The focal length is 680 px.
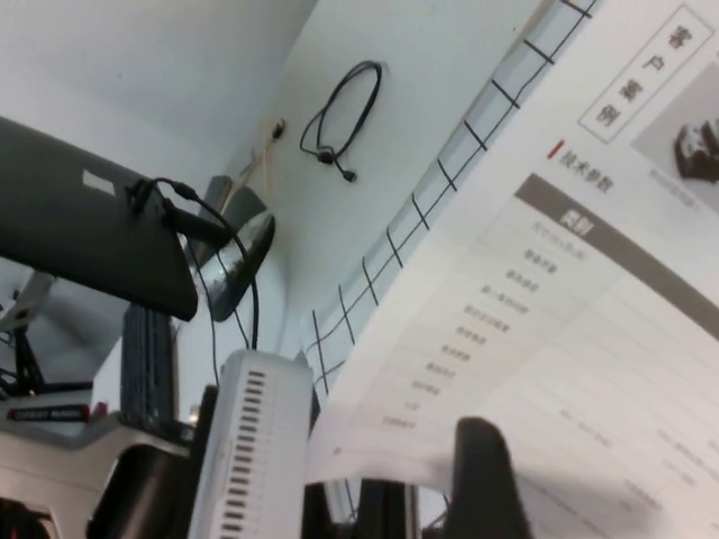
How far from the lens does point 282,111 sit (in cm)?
99.7

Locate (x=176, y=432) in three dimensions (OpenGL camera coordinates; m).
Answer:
(-0.057, -0.047, -0.217)

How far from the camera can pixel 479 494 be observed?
90 mm

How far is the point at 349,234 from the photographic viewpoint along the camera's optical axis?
2.234ft

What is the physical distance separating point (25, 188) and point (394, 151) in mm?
384

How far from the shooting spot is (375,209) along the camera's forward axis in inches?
25.79

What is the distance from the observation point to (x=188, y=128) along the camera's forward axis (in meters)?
1.348

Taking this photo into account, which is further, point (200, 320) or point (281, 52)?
point (281, 52)

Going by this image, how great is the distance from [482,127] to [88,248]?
1.290ft

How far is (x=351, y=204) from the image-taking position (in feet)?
2.309

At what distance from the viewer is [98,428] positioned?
21.3 cm

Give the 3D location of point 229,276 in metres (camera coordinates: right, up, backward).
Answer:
(-0.158, 0.009, -0.842)

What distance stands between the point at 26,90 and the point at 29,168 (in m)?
0.602

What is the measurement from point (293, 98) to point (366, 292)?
47.3 centimetres

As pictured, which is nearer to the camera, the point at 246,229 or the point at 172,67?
the point at 246,229

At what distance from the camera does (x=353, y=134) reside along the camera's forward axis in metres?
0.758

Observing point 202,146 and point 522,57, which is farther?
point 202,146
